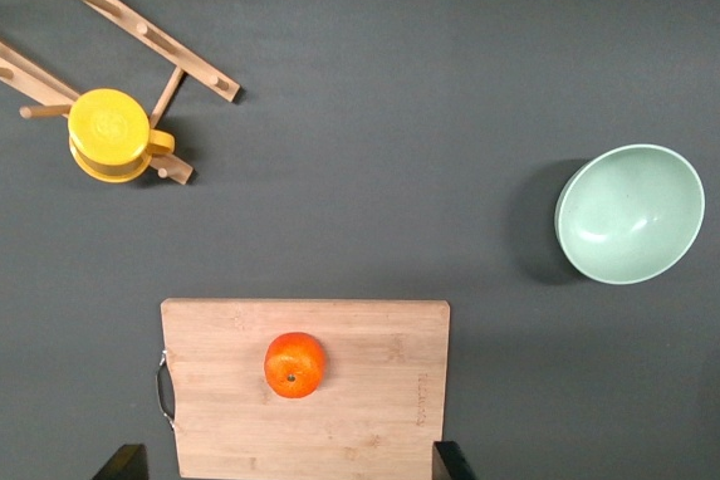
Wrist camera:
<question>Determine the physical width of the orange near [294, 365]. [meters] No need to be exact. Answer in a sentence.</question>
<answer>From the image, the width of the orange near [294, 365] is estimated at 0.07 m.</answer>
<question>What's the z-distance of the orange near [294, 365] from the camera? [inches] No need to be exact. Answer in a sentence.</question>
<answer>Seen from the camera, the orange near [294, 365] lies at a depth of 20 in.</answer>
